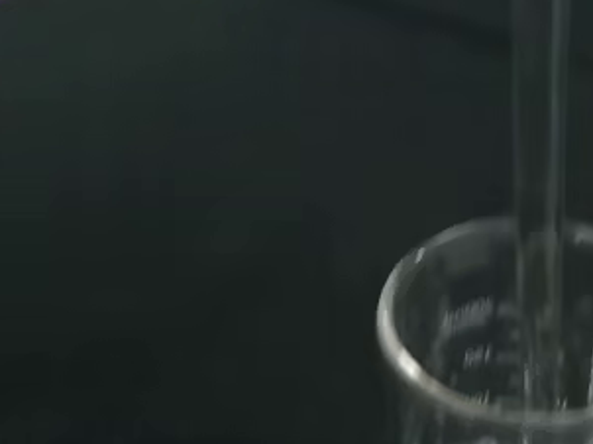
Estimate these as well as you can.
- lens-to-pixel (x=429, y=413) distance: 24.8 cm
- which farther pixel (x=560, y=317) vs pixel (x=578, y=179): pixel (x=578, y=179)
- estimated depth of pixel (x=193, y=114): 50.2 cm
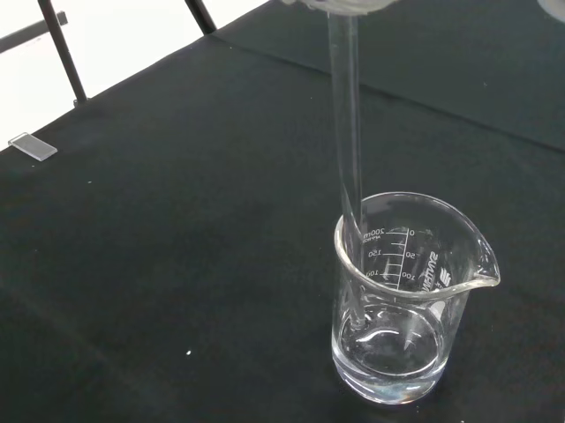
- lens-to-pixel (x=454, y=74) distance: 54.4 cm
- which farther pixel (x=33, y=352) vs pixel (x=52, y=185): pixel (x=52, y=185)
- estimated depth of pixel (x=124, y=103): 51.6 cm
